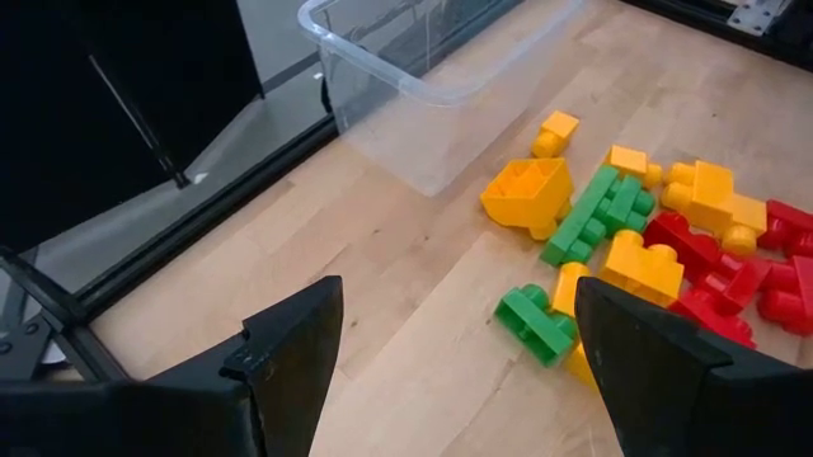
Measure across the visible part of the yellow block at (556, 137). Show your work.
Physical span ≈ 3.3 cm
Opposite edges: (540, 129), (568, 143)
Apparent span = √((568 − 540)² + (143 − 129)²) = 31 px
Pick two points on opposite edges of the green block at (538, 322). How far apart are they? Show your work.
Physical span ≈ 6.5 cm
Opposite edges: (508, 291), (568, 352)
Apparent span = √((568 − 508)² + (352 − 291)²) = 86 px
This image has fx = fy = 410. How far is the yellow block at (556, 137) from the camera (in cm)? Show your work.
Distance from the camera = focal length × physical span / apparent span = 410 × 3.3 / 31 = 43.6 cm
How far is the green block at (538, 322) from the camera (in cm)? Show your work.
Distance from the camera = focal length × physical span / apparent span = 410 × 6.5 / 86 = 31.0 cm
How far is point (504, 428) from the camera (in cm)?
31.4
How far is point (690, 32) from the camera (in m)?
0.63
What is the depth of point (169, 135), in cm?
143.0
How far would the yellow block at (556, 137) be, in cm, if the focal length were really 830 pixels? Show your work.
Distance from the camera = focal length × physical span / apparent span = 830 × 3.3 / 31 = 88.4 cm
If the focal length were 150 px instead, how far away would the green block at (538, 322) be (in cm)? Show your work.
Distance from the camera = focal length × physical span / apparent span = 150 × 6.5 / 86 = 11.3 cm
